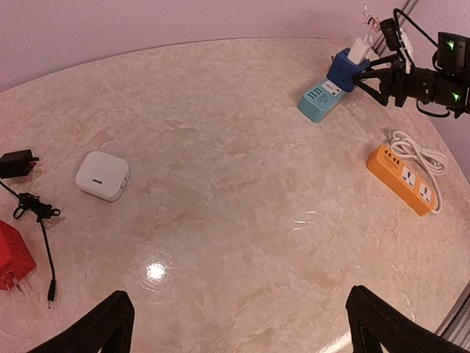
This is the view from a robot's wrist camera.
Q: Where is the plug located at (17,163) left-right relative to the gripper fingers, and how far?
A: left by 29.4 cm
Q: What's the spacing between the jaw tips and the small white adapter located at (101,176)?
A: 27.2 cm
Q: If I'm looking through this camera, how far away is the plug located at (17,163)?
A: 26.1 cm
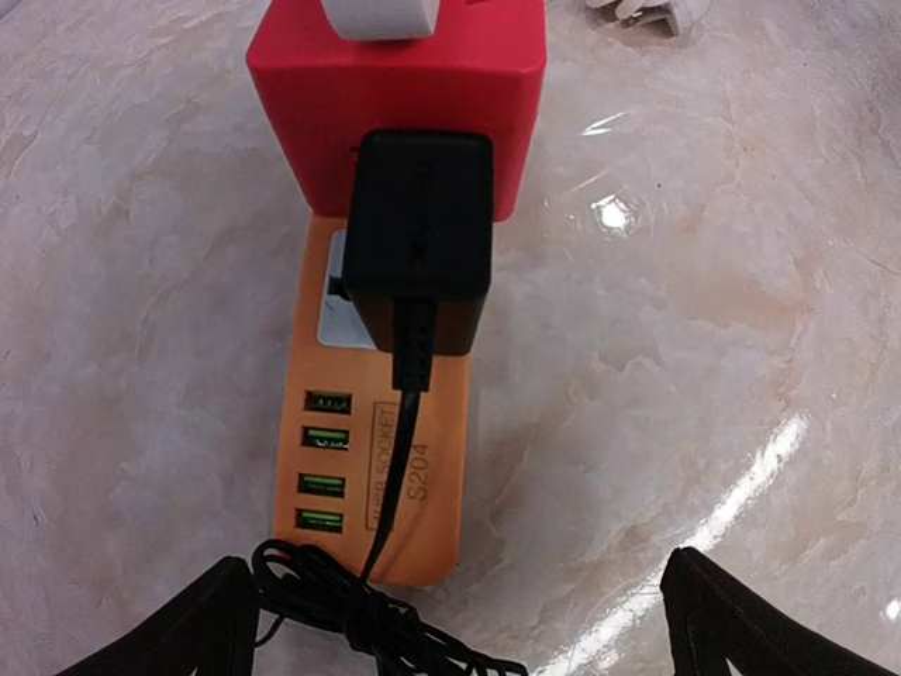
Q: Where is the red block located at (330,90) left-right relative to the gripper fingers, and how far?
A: left by 2.5 cm
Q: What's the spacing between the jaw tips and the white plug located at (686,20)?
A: 24.3 cm
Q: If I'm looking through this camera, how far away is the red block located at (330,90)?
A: 8.7 cm
